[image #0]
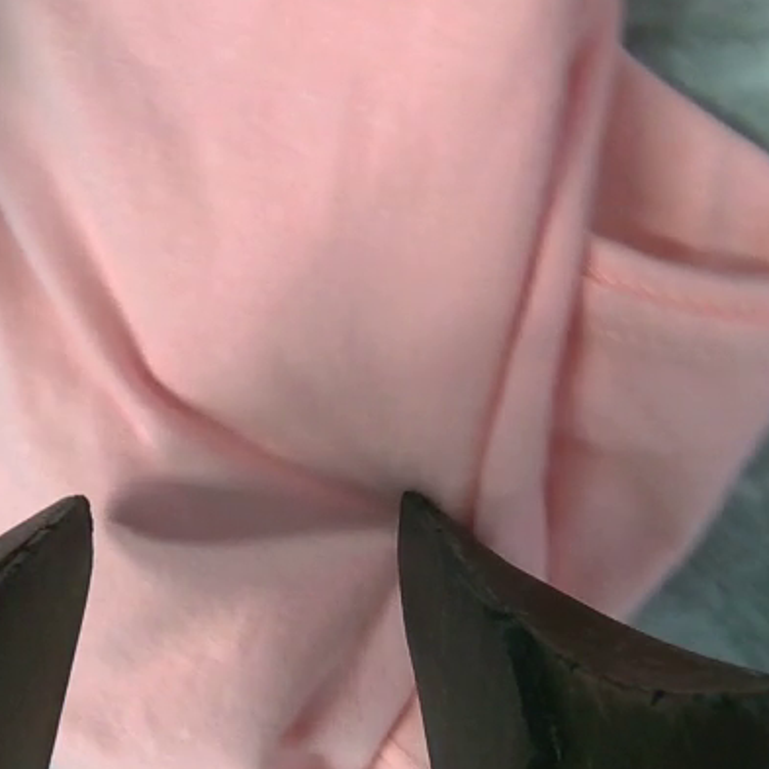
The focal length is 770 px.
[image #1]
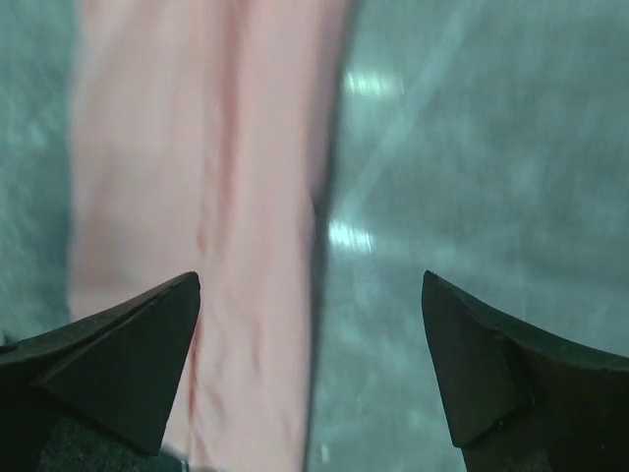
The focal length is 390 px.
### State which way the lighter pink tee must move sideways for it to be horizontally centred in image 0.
right

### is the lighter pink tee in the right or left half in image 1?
left

